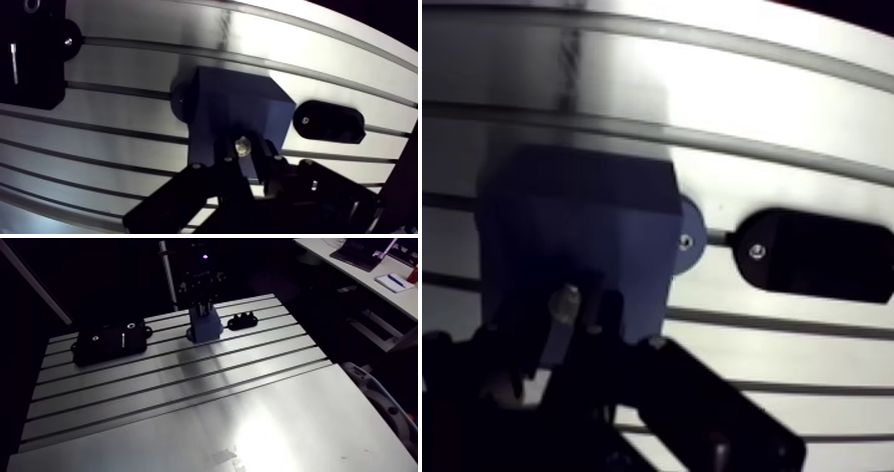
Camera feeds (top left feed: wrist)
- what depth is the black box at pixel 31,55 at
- Looks like 20.4 centimetres.
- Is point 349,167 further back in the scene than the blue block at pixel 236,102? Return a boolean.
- true
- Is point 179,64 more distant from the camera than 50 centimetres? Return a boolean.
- false
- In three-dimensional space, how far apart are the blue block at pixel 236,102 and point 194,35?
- It's about 8.7 centimetres.
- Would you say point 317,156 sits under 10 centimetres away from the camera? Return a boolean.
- false
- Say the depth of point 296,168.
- Roughly 12.9 centimetres.
